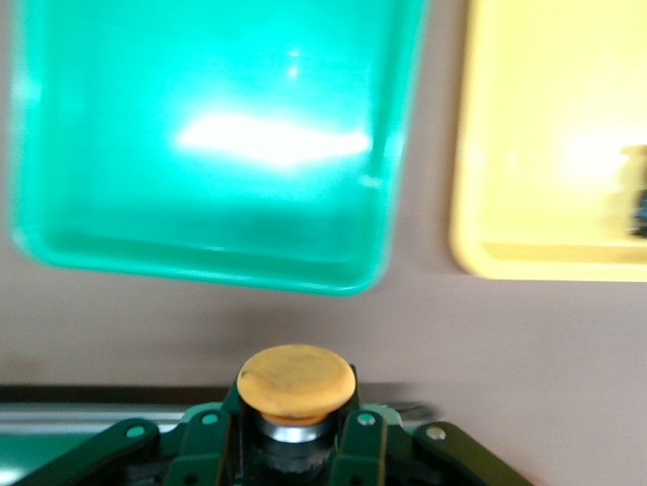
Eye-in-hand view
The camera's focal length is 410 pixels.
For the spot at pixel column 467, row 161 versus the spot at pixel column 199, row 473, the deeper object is the spot at pixel column 467, row 161.
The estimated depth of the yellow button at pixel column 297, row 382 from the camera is 5 inches.
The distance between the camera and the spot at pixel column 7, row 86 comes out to 11 inches.
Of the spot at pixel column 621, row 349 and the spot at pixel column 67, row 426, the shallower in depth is the spot at pixel column 67, row 426.
